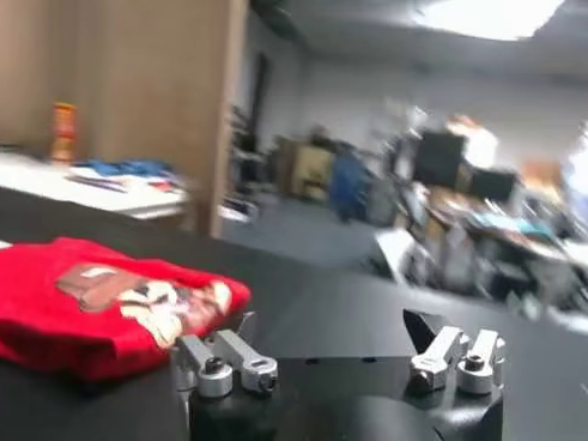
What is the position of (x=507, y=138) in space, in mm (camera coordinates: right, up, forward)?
(3261, 1254, 5872)

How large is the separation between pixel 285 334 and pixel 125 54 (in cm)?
158.7

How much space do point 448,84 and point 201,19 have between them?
17.388 ft

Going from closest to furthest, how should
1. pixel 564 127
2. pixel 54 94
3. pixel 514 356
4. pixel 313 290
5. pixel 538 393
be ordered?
pixel 538 393
pixel 514 356
pixel 313 290
pixel 54 94
pixel 564 127

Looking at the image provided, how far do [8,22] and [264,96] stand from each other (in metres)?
5.156

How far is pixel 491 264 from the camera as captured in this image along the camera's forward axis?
202.8 centimetres

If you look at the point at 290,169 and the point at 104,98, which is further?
the point at 290,169

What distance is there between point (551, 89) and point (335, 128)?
10.656 ft

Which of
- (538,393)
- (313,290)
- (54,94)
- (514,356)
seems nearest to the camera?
(538,393)

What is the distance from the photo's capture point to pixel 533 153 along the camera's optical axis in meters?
5.832

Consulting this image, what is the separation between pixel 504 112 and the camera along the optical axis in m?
5.828

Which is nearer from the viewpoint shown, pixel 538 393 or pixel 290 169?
pixel 538 393

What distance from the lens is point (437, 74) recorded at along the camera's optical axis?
5954 millimetres

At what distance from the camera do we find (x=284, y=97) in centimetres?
634.9

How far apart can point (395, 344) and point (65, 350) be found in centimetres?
36.7

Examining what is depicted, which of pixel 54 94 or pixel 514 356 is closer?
pixel 514 356

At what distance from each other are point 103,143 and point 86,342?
1592mm

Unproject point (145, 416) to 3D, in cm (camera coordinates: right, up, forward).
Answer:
(-10.5, -13.8, 28.0)

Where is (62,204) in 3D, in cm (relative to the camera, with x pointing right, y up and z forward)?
(-47.8, 3.3, 83.5)

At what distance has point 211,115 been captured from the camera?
1651mm

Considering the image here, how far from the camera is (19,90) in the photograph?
1.497 metres

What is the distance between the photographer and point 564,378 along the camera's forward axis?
50.4 cm

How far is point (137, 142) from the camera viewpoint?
5.516 feet
